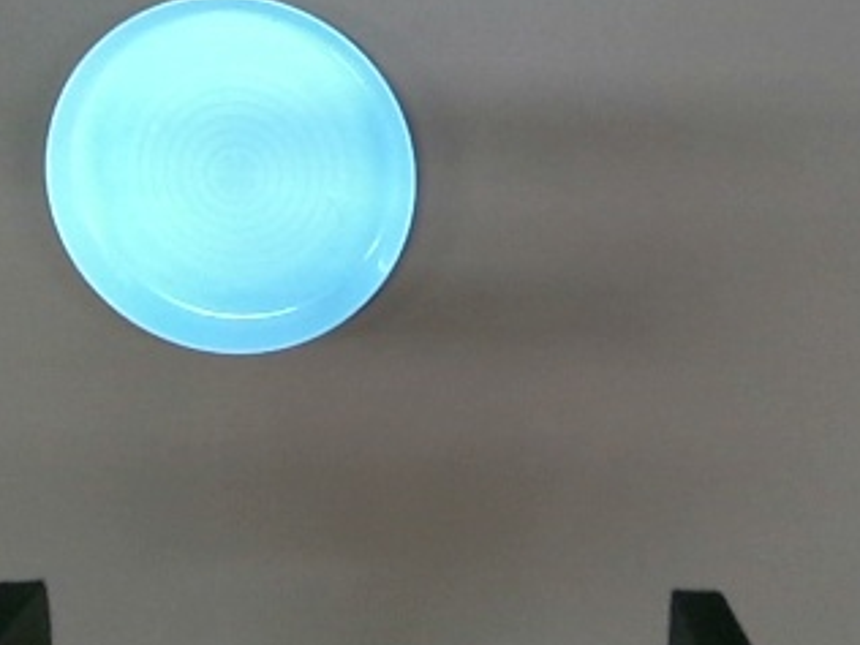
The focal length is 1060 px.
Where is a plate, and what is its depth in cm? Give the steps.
Location: (229, 148)
Endpoints: (47, 174), (415, 174)
Span in pixels = 415 - 47 = 368 px
True span ~ 18.7 cm
Depth = focal length * true span / span in pixels = 1060 * 18.7 / 368 = 53.9 cm
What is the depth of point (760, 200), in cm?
55.5
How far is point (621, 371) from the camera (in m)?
0.58
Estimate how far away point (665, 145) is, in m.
0.55
